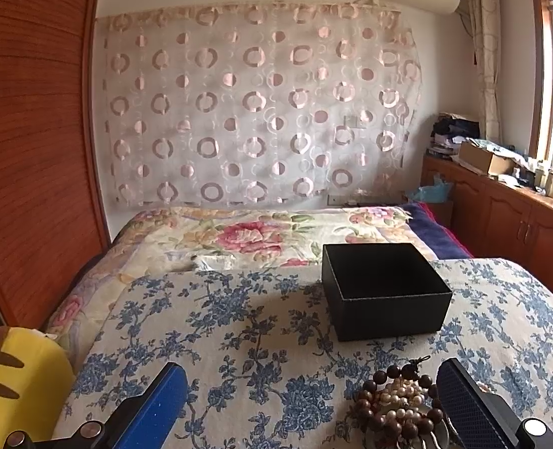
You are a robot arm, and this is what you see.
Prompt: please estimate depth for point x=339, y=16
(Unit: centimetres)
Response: 180.9 centimetres

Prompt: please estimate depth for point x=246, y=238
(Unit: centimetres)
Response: 128.5 centimetres

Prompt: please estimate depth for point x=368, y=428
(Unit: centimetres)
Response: 20.0 centimetres

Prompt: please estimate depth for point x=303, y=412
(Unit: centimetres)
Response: 23.0 centimetres

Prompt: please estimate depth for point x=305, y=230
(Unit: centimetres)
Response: 133.8 centimetres

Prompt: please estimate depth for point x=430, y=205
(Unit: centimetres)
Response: 183.3 centimetres

